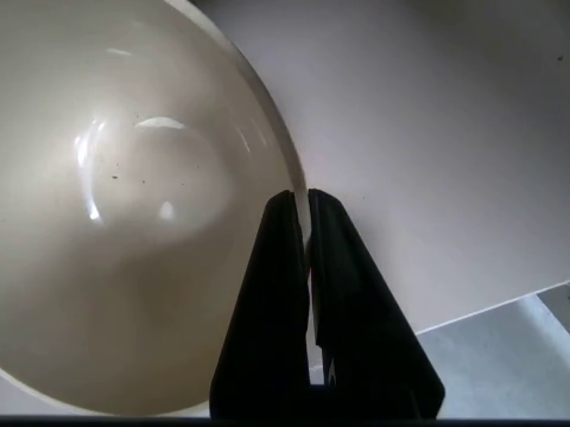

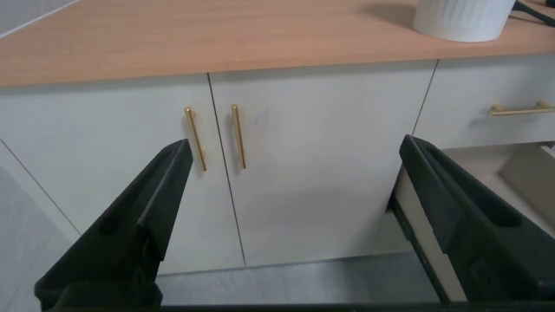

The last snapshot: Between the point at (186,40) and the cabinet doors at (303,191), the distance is 386 millimetres.
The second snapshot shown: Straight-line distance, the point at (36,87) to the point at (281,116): 372 millimetres.
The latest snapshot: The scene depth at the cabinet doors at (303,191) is 644 millimetres.
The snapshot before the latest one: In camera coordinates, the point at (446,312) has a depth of 152 millimetres.
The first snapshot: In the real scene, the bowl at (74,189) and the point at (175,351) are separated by 89 millimetres, point to point.
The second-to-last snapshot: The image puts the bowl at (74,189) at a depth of 179 millimetres.
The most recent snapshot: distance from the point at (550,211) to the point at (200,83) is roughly 825 millimetres
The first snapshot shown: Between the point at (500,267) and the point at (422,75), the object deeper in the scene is the point at (422,75).
